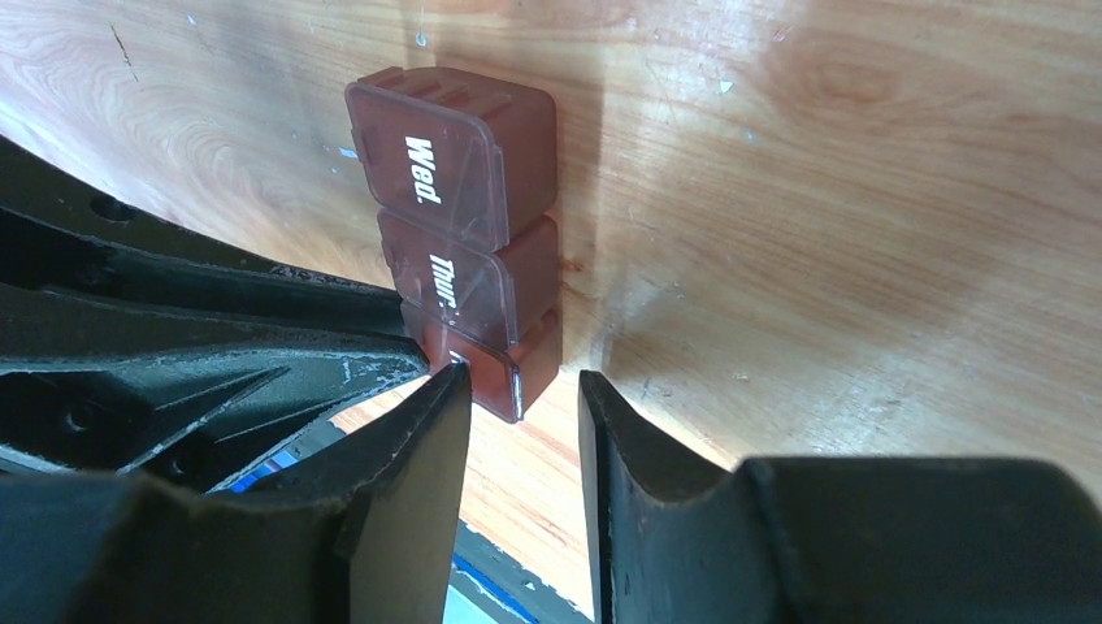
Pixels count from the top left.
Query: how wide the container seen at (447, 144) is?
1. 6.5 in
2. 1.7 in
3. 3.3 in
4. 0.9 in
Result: 2
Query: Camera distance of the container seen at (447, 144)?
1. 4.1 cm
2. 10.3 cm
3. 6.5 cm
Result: 2
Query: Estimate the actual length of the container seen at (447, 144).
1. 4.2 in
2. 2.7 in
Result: 2
